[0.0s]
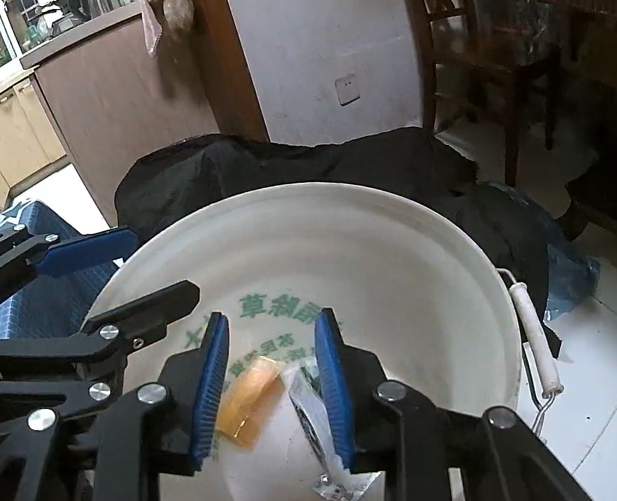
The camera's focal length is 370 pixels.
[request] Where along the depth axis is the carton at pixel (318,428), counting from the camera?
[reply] 31.5 centimeters
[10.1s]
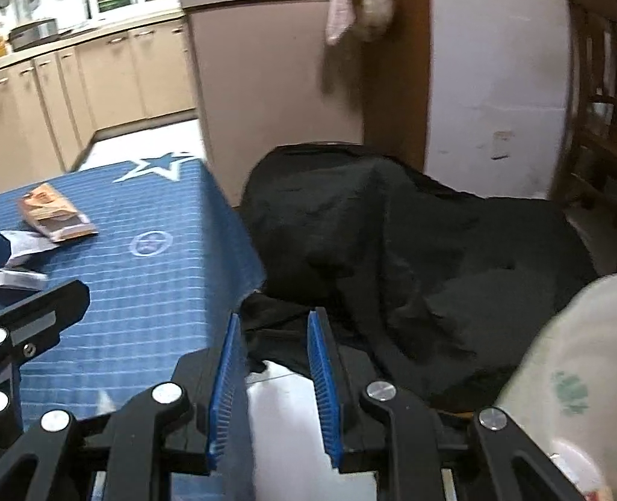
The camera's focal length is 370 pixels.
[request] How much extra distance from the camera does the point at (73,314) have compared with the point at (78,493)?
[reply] 6.3 centimeters
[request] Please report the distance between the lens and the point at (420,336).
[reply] 71.1 centimeters
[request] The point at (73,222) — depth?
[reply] 33.6 centimeters
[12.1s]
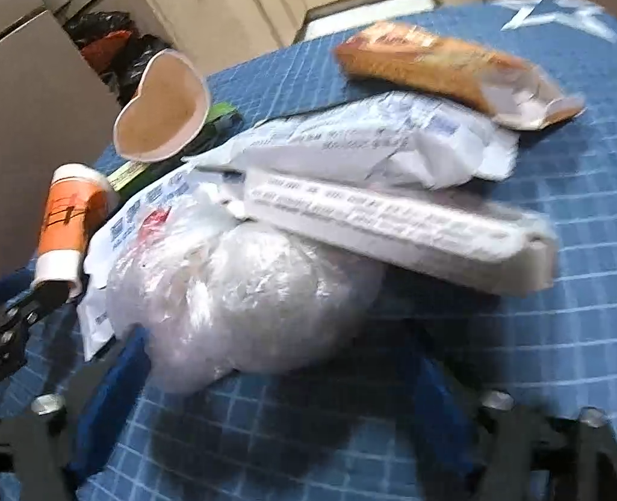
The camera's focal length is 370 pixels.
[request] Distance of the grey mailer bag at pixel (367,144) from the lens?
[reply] 12.9 centimeters
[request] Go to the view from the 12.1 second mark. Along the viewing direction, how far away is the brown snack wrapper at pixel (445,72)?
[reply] 16.0 centimeters
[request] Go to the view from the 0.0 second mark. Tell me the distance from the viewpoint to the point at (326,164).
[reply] 103.9 centimeters
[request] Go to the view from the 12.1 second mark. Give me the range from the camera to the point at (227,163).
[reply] 16.0 centimeters
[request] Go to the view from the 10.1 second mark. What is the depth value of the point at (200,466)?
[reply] 6.5 centimeters
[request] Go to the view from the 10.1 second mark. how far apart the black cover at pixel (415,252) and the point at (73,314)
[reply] 74.2 centimeters
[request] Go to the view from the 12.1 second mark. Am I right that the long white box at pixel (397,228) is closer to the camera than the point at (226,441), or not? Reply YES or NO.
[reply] YES
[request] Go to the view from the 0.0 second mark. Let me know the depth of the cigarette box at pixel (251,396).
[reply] 33.5 centimeters
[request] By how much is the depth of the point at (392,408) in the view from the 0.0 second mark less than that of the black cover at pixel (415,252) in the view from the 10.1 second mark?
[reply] 70.9 centimeters
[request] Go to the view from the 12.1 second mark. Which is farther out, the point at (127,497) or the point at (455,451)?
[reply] the point at (127,497)
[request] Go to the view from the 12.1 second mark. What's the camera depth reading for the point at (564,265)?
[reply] 11.5 centimeters
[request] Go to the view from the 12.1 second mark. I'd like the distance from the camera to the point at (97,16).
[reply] 73.5 centimeters
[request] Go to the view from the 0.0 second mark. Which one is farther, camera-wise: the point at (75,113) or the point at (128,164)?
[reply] the point at (128,164)
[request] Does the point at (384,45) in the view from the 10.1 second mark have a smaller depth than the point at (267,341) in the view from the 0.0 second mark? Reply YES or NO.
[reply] NO
